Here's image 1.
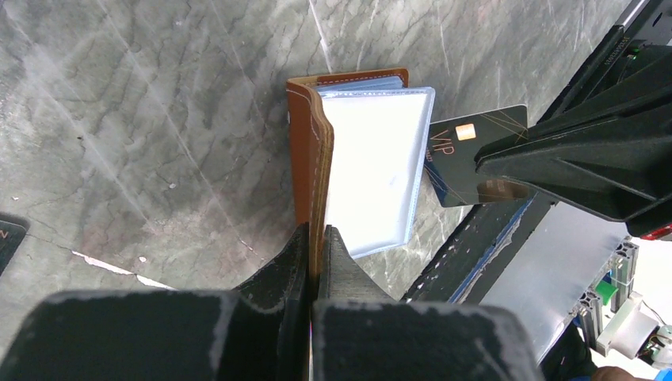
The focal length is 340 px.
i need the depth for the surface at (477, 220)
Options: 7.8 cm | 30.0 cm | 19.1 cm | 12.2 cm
30.0 cm

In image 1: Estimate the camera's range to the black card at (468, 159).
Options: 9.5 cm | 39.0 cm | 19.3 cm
19.3 cm

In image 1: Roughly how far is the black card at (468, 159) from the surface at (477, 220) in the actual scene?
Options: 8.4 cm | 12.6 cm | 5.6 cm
12.6 cm

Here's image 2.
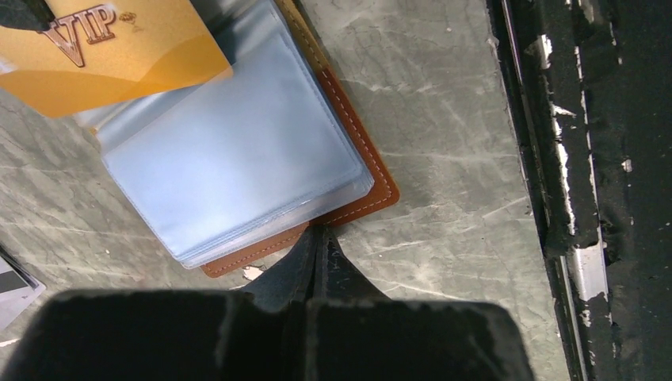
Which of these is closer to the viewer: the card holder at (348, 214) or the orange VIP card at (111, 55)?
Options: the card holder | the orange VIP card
the orange VIP card

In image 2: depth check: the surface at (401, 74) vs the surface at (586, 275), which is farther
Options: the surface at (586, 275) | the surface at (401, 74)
the surface at (586, 275)

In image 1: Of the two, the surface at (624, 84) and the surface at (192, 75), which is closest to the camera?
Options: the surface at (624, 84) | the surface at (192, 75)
the surface at (192, 75)

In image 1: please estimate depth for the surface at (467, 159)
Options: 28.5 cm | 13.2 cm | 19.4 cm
19.4 cm

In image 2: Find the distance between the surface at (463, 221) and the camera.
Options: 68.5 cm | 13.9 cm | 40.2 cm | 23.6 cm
13.9 cm

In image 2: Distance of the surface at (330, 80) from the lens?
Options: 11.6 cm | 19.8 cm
11.6 cm

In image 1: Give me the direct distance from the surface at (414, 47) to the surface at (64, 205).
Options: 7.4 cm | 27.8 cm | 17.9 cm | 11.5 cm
17.9 cm

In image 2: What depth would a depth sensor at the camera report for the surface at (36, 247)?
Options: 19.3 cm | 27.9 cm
19.3 cm

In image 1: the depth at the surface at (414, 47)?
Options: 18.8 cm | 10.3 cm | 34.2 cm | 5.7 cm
18.8 cm

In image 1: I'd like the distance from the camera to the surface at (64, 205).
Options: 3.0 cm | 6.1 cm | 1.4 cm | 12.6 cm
12.6 cm

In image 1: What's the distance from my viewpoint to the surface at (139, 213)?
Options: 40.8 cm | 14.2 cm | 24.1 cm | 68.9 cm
14.2 cm

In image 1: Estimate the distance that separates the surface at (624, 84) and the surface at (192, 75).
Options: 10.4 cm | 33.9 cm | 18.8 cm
18.8 cm

